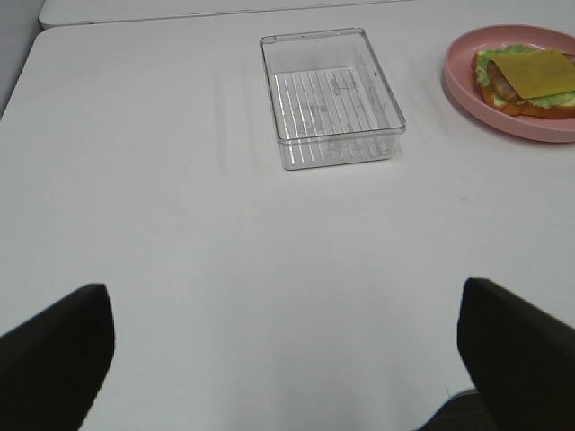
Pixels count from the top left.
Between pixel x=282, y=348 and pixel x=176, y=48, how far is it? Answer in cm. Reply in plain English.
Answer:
Between pixel x=176, y=48 and pixel x=282, y=348, the distance is 45.5 cm.
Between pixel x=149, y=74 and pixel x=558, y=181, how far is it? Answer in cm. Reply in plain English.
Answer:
Between pixel x=558, y=181 and pixel x=149, y=74, the distance is 50.2 cm.
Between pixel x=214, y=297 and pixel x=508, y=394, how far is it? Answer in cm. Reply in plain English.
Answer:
Between pixel x=508, y=394 and pixel x=214, y=297, the distance is 30.9 cm.
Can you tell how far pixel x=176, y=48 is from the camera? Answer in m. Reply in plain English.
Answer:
Measured from the camera, pixel x=176, y=48 is 0.629 m away.
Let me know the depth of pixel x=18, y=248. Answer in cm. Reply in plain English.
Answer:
From the lens, pixel x=18, y=248 is about 42.0 cm away.
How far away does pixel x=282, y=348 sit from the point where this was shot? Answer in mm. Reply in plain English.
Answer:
In camera coordinates, pixel x=282, y=348 has a depth of 355 mm.
